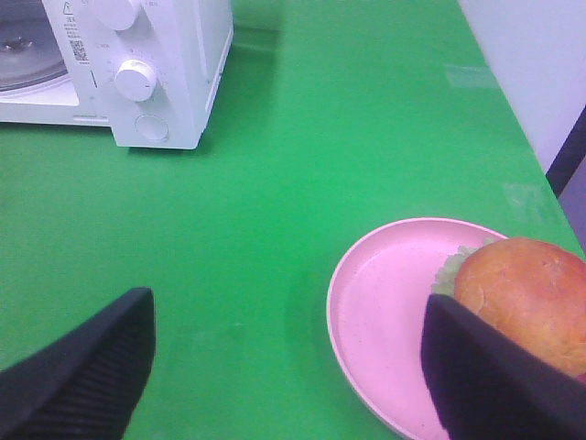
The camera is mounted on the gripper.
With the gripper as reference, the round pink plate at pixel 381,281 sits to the right.
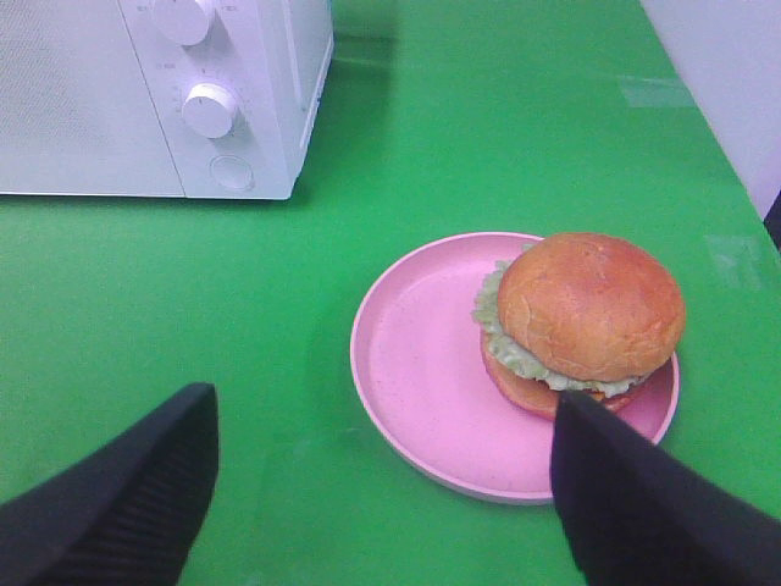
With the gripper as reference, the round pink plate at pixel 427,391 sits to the right.
